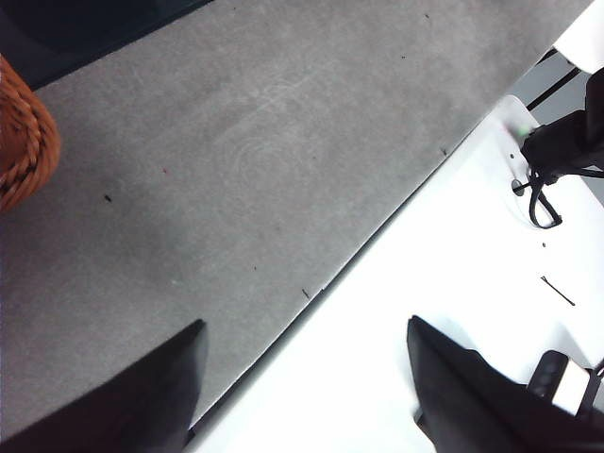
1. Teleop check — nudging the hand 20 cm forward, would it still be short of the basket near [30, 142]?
no
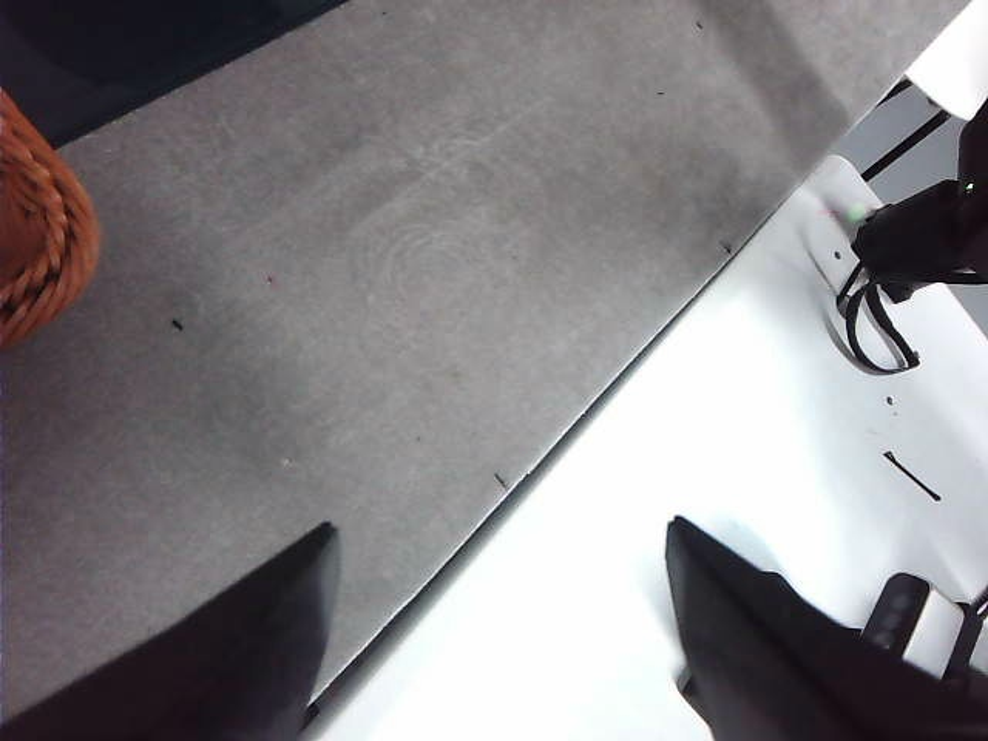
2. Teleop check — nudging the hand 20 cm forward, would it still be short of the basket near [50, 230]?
no
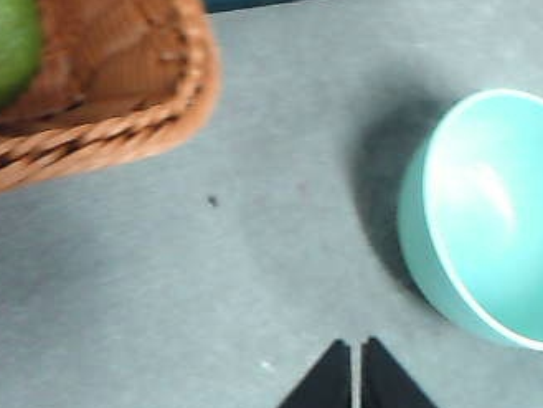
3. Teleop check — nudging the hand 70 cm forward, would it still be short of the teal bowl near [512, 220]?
no
